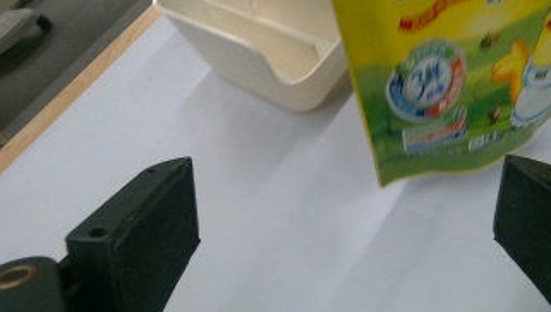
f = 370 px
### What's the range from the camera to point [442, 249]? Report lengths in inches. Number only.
9.2

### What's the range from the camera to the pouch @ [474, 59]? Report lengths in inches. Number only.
7.0

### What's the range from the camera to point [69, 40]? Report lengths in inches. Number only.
63.1

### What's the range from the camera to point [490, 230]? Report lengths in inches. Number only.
9.1

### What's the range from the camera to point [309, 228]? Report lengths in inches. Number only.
10.6

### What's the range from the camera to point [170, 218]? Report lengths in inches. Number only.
3.2

